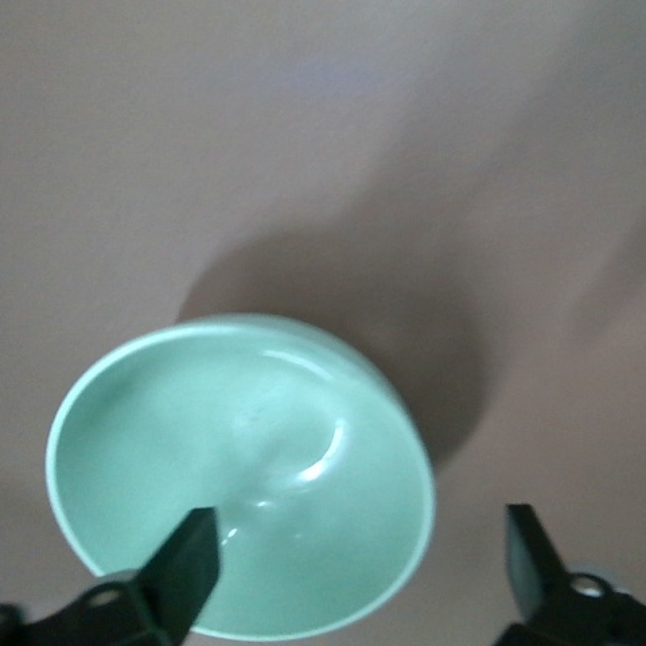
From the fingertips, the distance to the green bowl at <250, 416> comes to 77 millimetres.
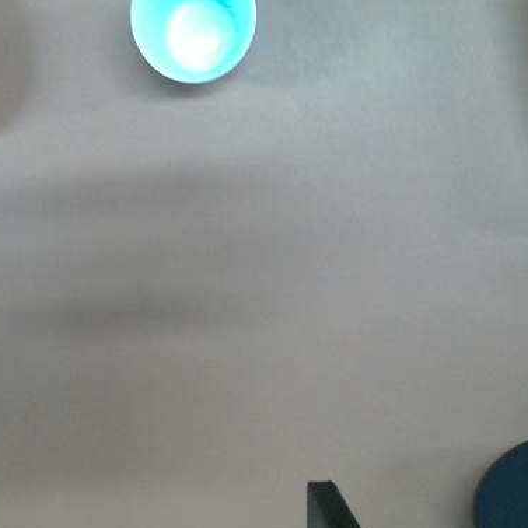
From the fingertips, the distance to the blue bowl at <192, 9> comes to 358 millimetres.
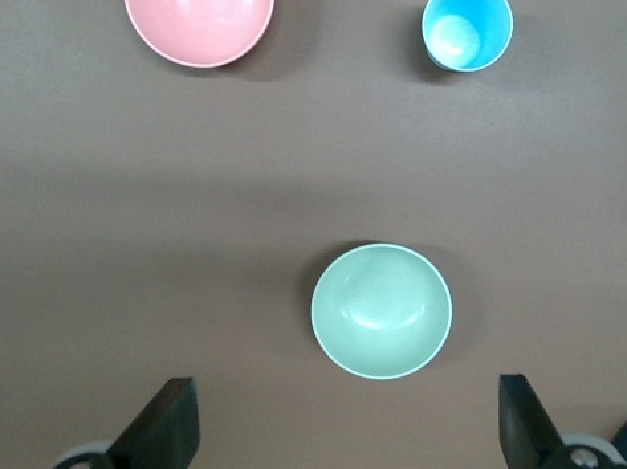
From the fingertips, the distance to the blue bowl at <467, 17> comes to 419 millimetres.
